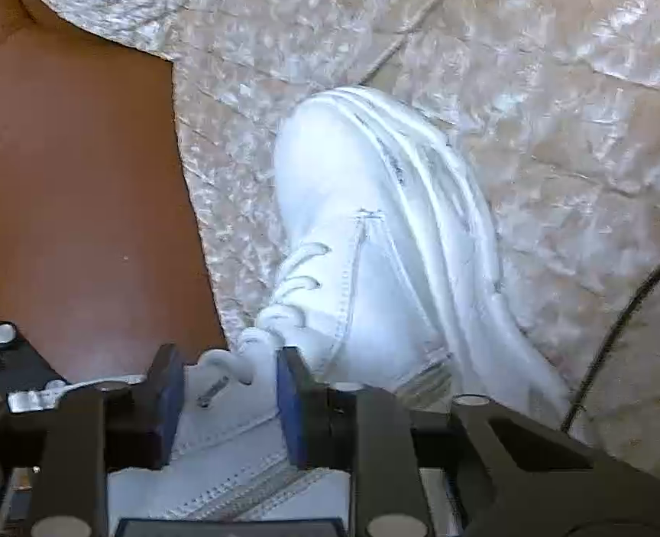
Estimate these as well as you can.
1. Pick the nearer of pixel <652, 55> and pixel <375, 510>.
pixel <375, 510>
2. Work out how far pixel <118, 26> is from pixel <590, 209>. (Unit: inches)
approx. 23.7 in
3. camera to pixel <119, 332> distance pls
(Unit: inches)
approx. 21.8 in
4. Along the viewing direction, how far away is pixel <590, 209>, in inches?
approx. 8.3 in
